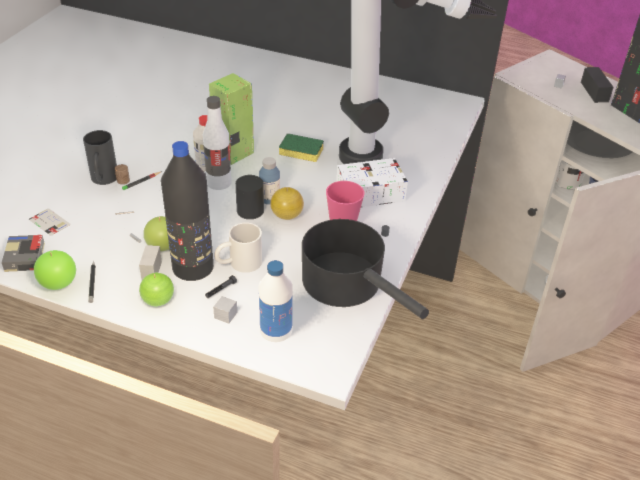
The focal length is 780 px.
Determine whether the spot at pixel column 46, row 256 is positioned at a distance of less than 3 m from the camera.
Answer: yes
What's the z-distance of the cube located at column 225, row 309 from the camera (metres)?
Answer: 1.53
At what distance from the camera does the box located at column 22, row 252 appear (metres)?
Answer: 1.64
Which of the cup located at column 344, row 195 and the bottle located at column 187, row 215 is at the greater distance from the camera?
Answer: cup
